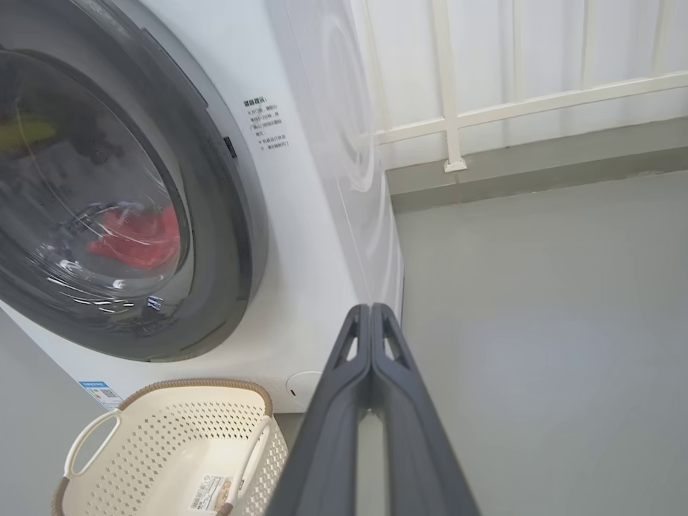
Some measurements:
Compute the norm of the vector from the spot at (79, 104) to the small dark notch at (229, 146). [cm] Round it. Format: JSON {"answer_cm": 20}
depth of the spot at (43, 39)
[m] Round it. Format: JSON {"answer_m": 0.30}
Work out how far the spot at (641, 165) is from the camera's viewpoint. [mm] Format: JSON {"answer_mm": 888}
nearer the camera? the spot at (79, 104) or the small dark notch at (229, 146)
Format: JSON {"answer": "small dark notch at (229, 146)"}
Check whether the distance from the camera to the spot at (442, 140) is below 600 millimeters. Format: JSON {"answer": false}
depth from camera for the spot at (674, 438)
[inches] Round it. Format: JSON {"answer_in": 16}
